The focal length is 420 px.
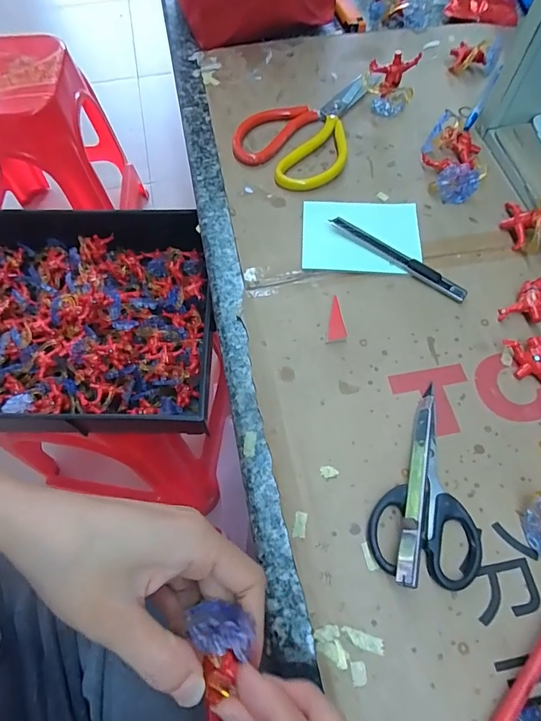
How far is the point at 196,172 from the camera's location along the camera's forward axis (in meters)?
0.41

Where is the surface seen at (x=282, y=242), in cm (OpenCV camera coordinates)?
(1.0, -10.1, 35.8)

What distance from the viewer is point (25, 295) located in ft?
2.02

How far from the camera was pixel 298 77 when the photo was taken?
0.46 m

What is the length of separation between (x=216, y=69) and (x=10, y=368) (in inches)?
17.79

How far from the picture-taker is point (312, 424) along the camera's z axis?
0.29 metres

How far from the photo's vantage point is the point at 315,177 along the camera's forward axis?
1.272 feet

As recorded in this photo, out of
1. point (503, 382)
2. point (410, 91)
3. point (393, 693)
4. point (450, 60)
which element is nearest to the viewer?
point (393, 693)

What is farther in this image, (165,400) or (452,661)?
(165,400)

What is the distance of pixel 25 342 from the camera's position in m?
0.56

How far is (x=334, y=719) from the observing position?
17.2cm

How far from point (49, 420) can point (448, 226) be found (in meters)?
0.46

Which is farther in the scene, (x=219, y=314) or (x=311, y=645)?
(x=219, y=314)

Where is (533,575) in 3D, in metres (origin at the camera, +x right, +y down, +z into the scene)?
(0.160, 0.130, 0.253)

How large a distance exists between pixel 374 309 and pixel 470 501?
0.15 metres

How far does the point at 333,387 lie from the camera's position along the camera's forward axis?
0.996ft

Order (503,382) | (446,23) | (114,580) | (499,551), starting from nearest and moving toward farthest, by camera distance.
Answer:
(114,580), (499,551), (503,382), (446,23)

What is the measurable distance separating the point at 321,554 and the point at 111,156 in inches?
56.76

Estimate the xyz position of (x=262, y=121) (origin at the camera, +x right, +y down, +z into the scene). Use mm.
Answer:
(-8, -246, 429)

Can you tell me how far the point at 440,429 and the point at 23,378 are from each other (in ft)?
1.74

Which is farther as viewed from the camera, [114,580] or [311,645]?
[311,645]

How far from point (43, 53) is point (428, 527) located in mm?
1270

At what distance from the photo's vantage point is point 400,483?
0.27 m
